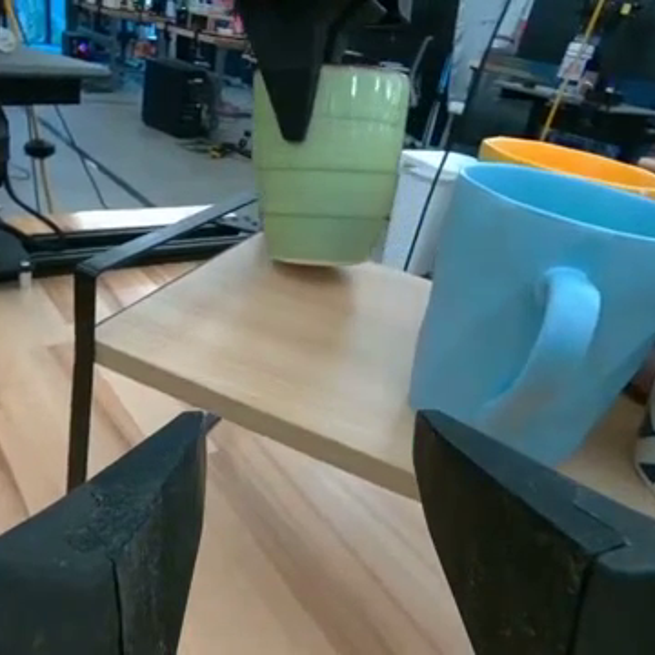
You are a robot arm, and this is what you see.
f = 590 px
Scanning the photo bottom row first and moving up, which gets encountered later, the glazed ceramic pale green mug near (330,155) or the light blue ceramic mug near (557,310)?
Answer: The glazed ceramic pale green mug.
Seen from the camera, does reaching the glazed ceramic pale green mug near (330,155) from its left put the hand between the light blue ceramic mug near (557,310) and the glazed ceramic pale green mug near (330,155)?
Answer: No.
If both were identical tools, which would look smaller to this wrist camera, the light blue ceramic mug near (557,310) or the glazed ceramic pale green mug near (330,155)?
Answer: The glazed ceramic pale green mug.
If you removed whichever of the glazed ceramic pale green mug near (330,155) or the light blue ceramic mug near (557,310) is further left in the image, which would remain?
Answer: The light blue ceramic mug.
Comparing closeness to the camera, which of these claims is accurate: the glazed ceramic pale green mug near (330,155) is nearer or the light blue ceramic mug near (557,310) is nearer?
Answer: The light blue ceramic mug is nearer.
